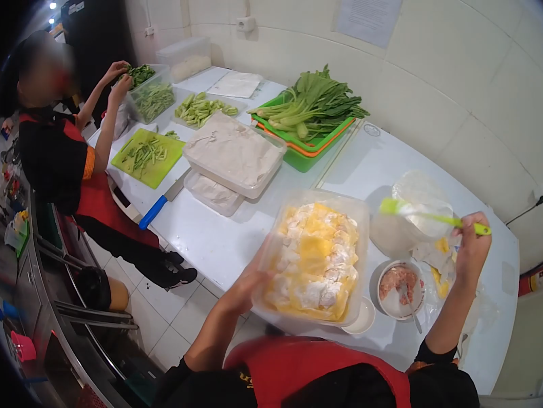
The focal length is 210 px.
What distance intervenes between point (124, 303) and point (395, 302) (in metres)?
1.76

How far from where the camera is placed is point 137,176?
63.0cm

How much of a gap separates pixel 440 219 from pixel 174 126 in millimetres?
904

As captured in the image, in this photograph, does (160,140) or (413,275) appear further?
(160,140)

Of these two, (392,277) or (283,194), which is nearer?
(392,277)

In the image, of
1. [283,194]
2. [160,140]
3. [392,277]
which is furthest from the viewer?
[160,140]

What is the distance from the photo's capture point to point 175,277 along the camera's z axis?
1.30 meters

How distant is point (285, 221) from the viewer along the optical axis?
407 millimetres

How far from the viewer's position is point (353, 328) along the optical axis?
0.39 metres

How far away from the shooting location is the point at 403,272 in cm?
42.5

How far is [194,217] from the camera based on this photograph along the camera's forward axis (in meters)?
0.58

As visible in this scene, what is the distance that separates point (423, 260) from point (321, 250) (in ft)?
1.31

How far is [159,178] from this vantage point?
0.62 m

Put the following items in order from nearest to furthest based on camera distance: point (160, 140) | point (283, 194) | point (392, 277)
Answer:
point (392, 277), point (283, 194), point (160, 140)

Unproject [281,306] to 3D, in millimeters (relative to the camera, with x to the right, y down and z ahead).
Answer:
(12, 163, 307)

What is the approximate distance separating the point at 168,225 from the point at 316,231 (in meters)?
0.43

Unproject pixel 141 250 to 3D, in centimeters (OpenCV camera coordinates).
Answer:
(-98.4, 33.7, 131.8)

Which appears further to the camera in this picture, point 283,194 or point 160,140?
point 160,140

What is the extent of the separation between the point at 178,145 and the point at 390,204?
0.69 metres

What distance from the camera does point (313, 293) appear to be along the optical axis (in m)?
0.30

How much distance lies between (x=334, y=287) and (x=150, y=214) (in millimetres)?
536

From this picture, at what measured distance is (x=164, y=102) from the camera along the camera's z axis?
2.590 ft

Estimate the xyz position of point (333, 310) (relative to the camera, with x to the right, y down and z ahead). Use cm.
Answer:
(9.4, 16.9, 28.9)
